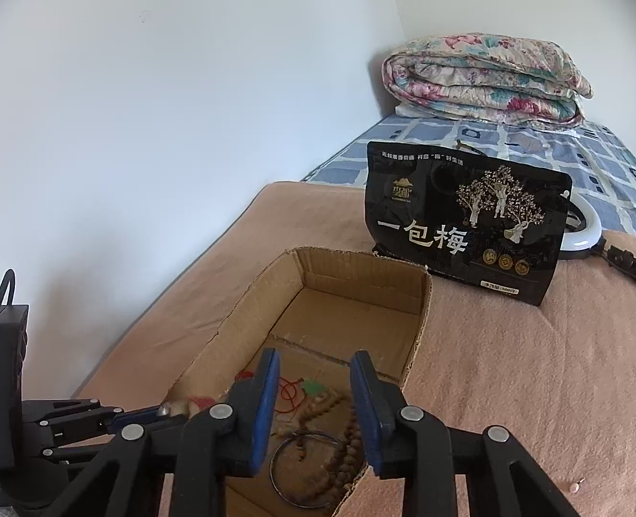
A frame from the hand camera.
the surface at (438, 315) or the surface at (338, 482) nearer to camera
The surface at (338, 482).
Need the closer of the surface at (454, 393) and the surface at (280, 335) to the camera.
The surface at (454, 393).
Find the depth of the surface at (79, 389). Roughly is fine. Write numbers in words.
Thirteen inches.
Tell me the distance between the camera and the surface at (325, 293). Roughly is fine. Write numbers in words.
Fourteen inches.
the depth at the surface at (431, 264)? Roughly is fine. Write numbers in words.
Thirteen inches.
